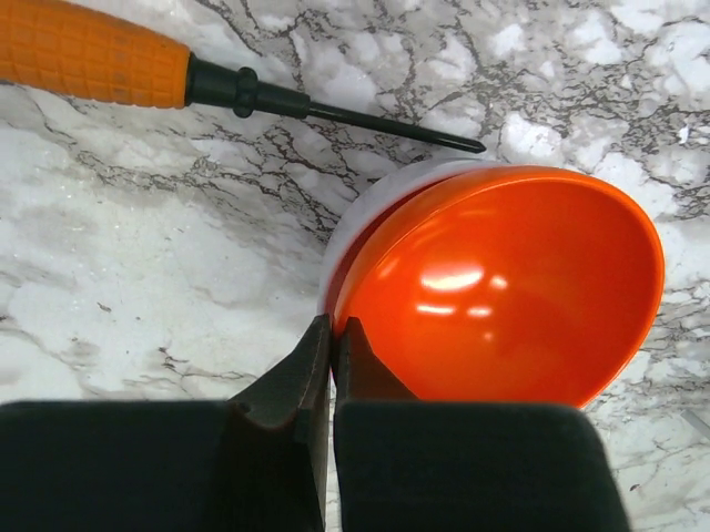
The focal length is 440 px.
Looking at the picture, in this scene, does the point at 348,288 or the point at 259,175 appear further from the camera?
the point at 259,175

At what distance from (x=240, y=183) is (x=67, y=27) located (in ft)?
0.24

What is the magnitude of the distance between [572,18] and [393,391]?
0.577 feet

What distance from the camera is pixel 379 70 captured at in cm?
16.9

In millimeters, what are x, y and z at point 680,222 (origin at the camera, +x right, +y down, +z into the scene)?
(181, -28, 242)

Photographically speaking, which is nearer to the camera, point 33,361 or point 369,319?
point 369,319

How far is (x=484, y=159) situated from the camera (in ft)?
0.65

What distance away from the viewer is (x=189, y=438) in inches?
1.27

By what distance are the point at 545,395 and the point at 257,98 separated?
0.16 meters

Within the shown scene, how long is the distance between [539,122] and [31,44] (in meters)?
0.19

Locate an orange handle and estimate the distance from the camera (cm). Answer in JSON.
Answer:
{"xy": [94, 61], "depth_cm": 12.8}

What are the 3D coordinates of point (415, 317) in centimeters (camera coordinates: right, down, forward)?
(2.4, 2.0, 18.4)

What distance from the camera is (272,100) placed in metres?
0.15

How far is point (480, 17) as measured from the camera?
0.550 feet

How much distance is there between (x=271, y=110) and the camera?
6.16 inches

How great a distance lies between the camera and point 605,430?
0.33 meters

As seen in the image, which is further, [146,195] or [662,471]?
[662,471]

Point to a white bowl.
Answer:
[363, 213]

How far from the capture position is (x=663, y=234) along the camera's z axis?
244 millimetres
